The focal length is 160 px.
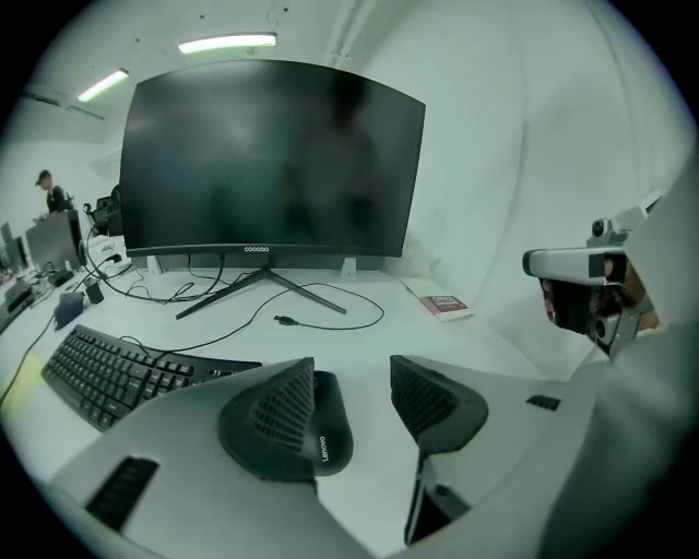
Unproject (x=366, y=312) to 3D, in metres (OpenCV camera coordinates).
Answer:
(0.032, 0.071, 0.339)

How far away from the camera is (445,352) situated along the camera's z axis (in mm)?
267

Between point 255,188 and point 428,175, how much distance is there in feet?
2.15

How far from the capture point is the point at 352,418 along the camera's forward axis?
0.519 feet

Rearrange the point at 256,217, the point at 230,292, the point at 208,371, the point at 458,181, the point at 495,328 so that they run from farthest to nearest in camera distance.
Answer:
the point at 458,181 > the point at 495,328 > the point at 230,292 > the point at 256,217 > the point at 208,371

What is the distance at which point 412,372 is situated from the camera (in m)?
0.07

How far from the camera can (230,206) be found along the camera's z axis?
8.91 inches

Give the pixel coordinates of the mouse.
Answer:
(328,435)

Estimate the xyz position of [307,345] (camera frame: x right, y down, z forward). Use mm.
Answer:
(-68, 105, 244)

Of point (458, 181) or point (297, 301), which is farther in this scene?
point (458, 181)

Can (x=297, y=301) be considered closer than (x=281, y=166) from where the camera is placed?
No

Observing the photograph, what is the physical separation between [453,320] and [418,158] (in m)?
0.38

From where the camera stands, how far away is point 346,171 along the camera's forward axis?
26.2cm

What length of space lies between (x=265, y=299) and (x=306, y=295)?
8.5 centimetres

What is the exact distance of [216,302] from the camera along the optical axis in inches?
10.84

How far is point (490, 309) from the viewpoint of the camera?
363 mm

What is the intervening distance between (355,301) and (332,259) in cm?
14.5

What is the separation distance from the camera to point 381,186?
29.2 centimetres
